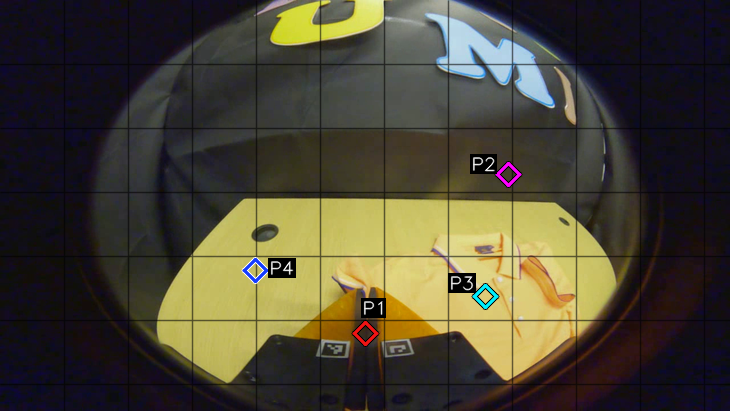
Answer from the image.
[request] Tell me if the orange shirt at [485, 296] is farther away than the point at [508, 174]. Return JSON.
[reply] {"value": false}
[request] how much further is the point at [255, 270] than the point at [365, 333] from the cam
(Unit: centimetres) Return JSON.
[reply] {"value_cm": 13.9}
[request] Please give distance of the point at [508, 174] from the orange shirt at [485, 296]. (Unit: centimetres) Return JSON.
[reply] {"value_cm": 39.5}
